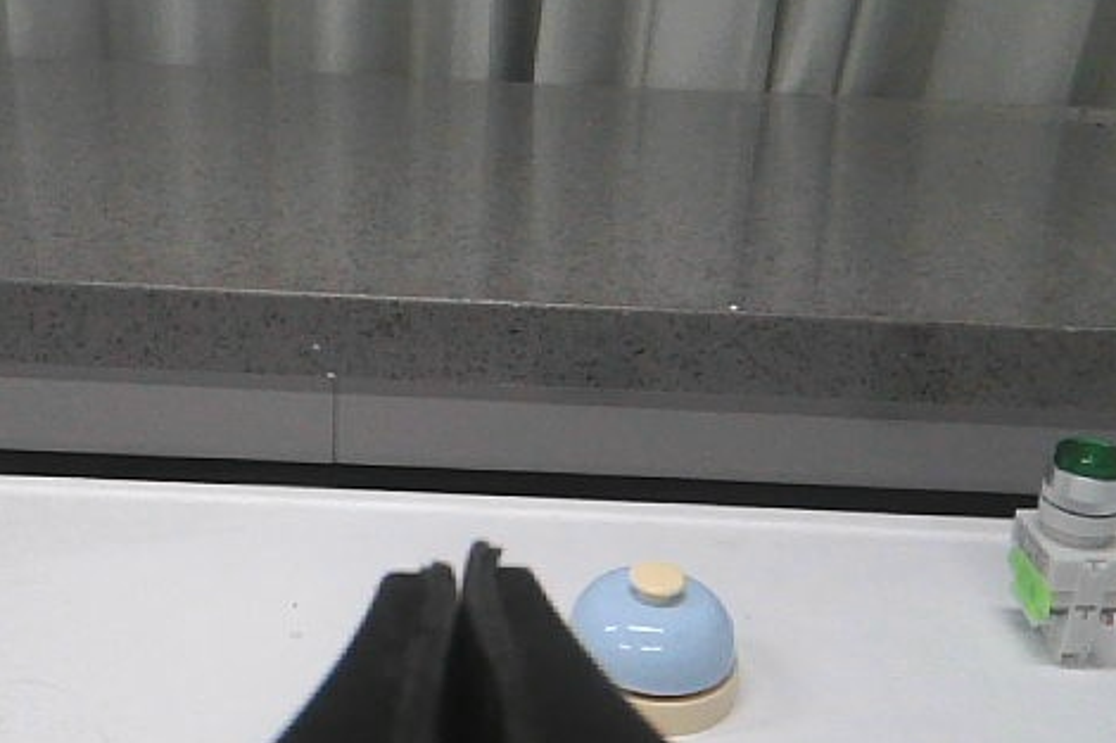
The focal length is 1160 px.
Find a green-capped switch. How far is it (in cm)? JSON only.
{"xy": [1069, 554], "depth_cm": 42.1}
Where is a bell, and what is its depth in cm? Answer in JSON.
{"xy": [658, 639], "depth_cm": 39.5}
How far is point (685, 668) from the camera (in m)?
0.393
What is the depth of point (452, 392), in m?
0.525
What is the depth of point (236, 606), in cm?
45.4
